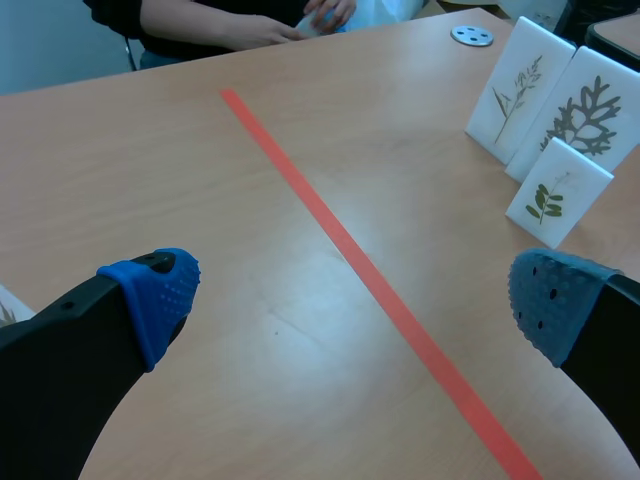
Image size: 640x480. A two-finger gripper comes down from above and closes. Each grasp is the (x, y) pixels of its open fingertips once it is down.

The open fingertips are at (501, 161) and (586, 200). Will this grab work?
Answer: No

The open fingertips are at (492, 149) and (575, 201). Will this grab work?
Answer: No

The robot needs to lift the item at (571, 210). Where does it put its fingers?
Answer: [[522, 162], [608, 201]]

